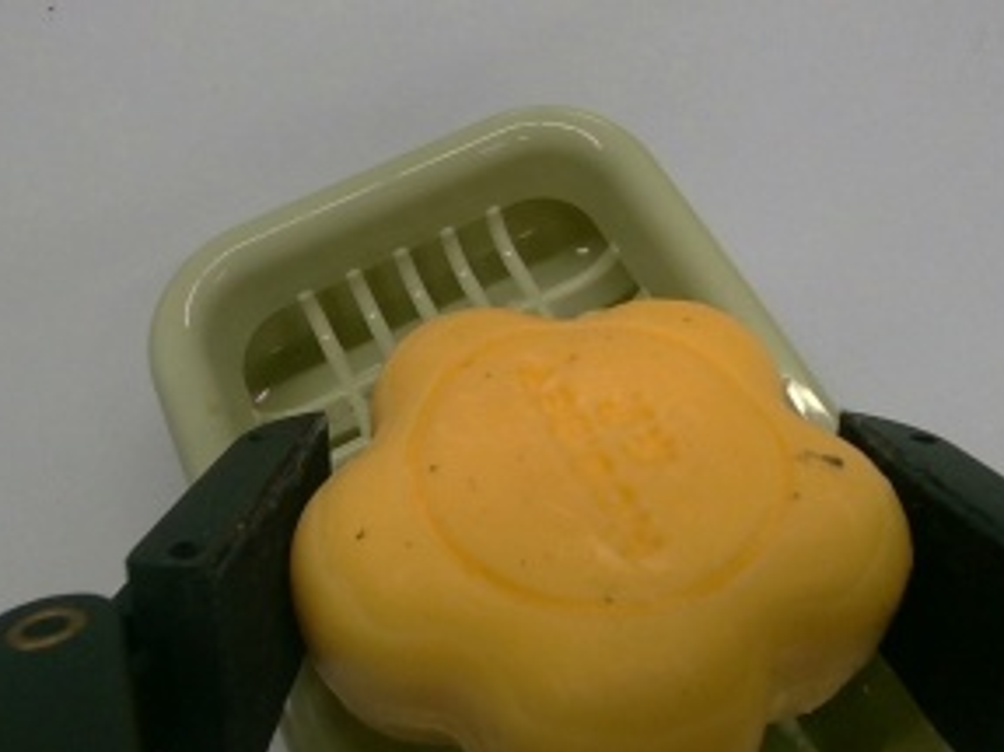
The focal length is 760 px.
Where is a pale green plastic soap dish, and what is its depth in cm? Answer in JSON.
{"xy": [529, 218], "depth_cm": 13.4}
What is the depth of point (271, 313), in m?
0.125
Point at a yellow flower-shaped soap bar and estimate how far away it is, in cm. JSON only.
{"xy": [606, 550], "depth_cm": 6.5}
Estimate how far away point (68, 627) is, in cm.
6.4
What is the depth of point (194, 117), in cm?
16.6
